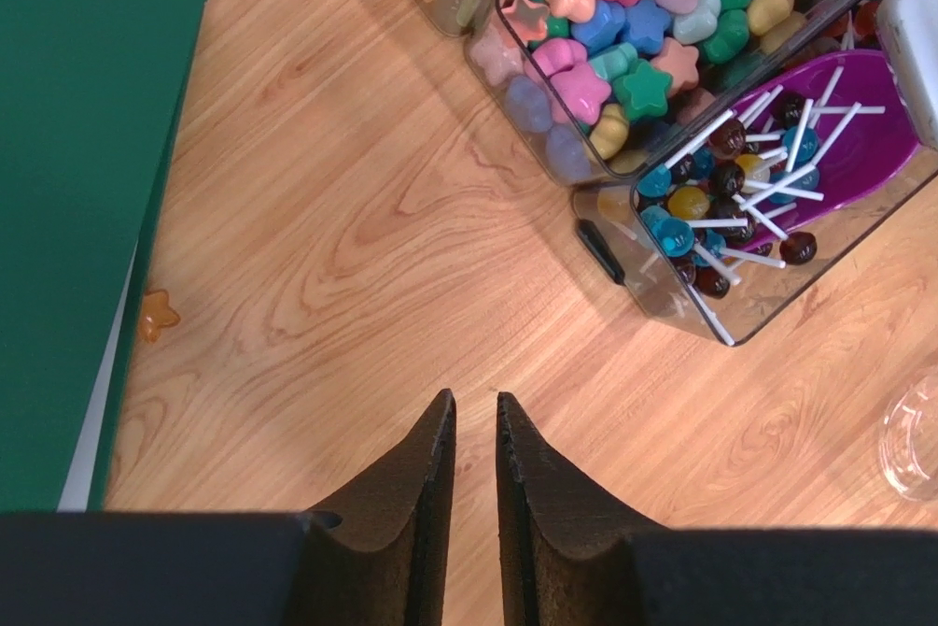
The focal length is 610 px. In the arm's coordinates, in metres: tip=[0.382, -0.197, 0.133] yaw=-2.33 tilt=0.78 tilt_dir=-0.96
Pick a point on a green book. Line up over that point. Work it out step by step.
Green book: at (33, 73)
Spot straight below the gripper: (426, 339)
Gap right in the image ~ -0.137 m
Gap up in the image ~ 0.098 m
Image right, in the arm's axes = (cos(yaw), sin(yaw)) = (cos(-2.33), sin(-2.33)) = (-0.688, -0.725)
Image up, in the arm's axes = (-sin(yaw), cos(yaw)) = (0.725, -0.688)
Move = gap right * image right + gap up * image up = -0.137 * (-0.688, -0.725) + 0.098 * (0.725, -0.688) = (0.165, 0.032) m
Goal = tip + move = (0.382, -0.197) + (0.165, 0.032) = (0.547, -0.165) m
Length of the move = sqrt(0.165**2 + 0.032**2) = 0.168 m
Lined up before moving (within 0.02 m)? 0.168 >= 0.02, so no
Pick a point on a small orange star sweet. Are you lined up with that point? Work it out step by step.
Small orange star sweet: at (157, 316)
Spot straight below the gripper: (426, 339)
Gap right in the image ~ -0.109 m
Gap up in the image ~ 0.012 m
Image right, in the arm's axes = (cos(yaw), sin(yaw)) = (cos(-2.33), sin(-2.33)) = (-0.688, -0.725)
Image up, in the arm's axes = (-sin(yaw), cos(yaw)) = (0.725, -0.688)
Move = gap right * image right + gap up * image up = -0.109 * (-0.688, -0.725) + 0.012 * (0.725, -0.688) = (0.084, 0.071) m
Goal = tip + move = (0.382, -0.197) + (0.084, 0.071) = (0.466, -0.126) m
Length of the move = sqrt(0.084**2 + 0.071**2) = 0.110 m
Lined up (within 0.02 m)? 0.110 >= 0.02, so no
